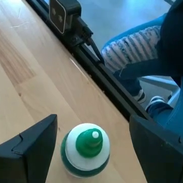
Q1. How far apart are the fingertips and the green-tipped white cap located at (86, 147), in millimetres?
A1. Around 22 millimetres

